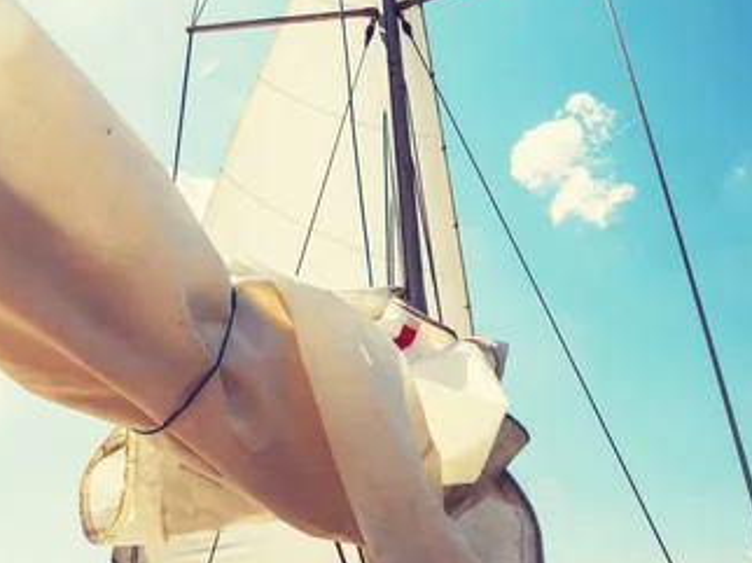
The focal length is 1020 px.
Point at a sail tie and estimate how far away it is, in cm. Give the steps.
Position in the image: (206, 374)
Endpoints: (155, 435), (237, 290)
Apparent size = √((237 − 155)² + (435 − 290)²) = 167 px
Real size ≈ 27.2 cm
Distance from the camera = focal length × real size ÷ apparent size = 1020 × 27.2 ÷ 167 = 166.1 cm
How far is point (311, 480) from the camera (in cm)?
177.4
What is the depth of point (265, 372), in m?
1.689
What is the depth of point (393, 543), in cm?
169.1
